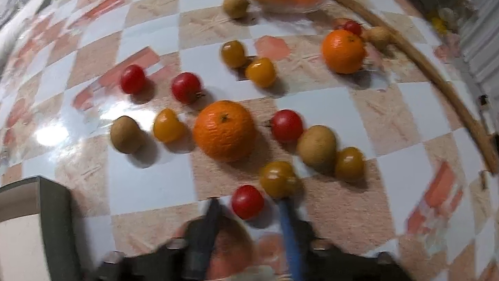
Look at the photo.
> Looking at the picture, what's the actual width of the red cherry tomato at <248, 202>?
0.018 m
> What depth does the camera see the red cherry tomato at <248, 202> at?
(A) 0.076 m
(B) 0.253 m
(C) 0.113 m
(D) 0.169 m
(C)
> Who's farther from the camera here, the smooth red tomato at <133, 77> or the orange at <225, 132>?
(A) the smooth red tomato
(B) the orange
(A)
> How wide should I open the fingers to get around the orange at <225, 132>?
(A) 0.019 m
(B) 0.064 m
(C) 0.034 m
(C)
